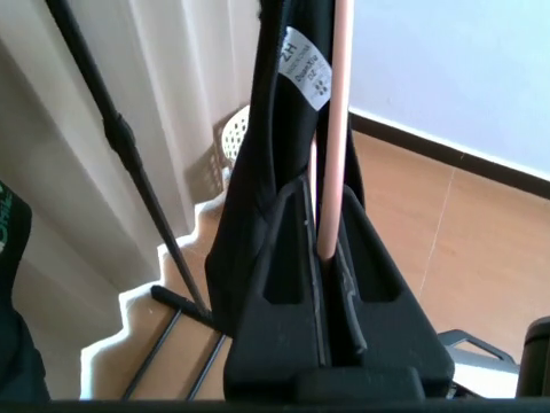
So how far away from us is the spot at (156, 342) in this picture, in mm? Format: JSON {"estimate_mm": 1131}
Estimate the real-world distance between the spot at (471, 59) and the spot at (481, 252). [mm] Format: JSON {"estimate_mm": 678}
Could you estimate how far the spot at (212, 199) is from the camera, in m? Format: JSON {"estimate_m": 1.366}
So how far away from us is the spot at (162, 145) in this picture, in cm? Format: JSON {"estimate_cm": 96.4}
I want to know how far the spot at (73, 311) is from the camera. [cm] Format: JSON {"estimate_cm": 93.0}
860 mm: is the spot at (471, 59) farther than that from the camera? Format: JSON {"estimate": true}
